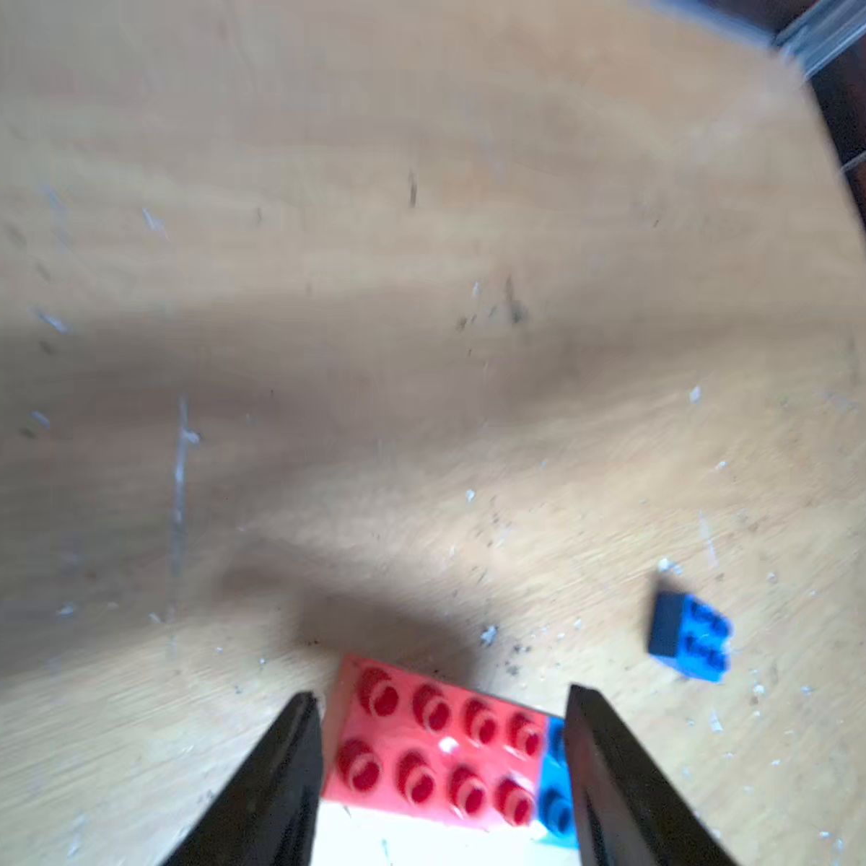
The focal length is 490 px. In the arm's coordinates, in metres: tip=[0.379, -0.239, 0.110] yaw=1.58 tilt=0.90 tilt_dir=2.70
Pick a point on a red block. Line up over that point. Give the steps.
Red block: pixel (436, 750)
Going straight down, the gripper lands at: (364, 686)
Gap right in the picture ≈ 0.021 m
Gap up in the picture ≈ -0.016 m
Picture right, in the arm's axes = (cos(yaw), sin(yaw)) = (cos(1.58), sin(1.58)) = (-0.009, 1.000)
Picture up, in the arm's axes = (-sin(yaw), cos(yaw)) = (-1.000, -0.009)
Move = gap right · picture right + gap up · picture up = 0.021 · (-0.009, 1.000) + (-0.016) · (-1.000, -0.009) = (0.016, 0.021) m
Target = tip + move = (0.379, -0.239) + (0.016, 0.021) = (0.395, -0.218) m
Distance to move = √(0.016² + 0.021²) = 0.026 m
Lined up to begin with (within 0.02 m)? 0.026 ≥ 0.02, so no
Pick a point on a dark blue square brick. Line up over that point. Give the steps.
Dark blue square brick: pixel (690, 633)
Going straight down, the gripper lands at: (364, 686)
Gap right in the picture ≈ 0.183 m
Gap up in the picture ≈ 0.006 m
Picture right, in the arm's axes = (cos(yaw), sin(yaw)) = (cos(1.58), sin(1.58)) = (-0.009, 1.000)
Picture up, in the arm's axes = (-sin(yaw), cos(yaw)) = (-1.000, -0.009)
Move = gap right · picture right + gap up · picture up = 0.183 · (-0.009, 1.000) + 0.006 · (-1.000, -0.009) = (-0.008, 0.183) m
Target = tip + move = (0.379, -0.239) + (-0.008, 0.183) = (0.371, -0.056) m
Distance to move = √((-0.008)² + 0.183²) = 0.183 m
Lined up to begin with (within 0.02 m)? 0.183 ≥ 0.02, so no
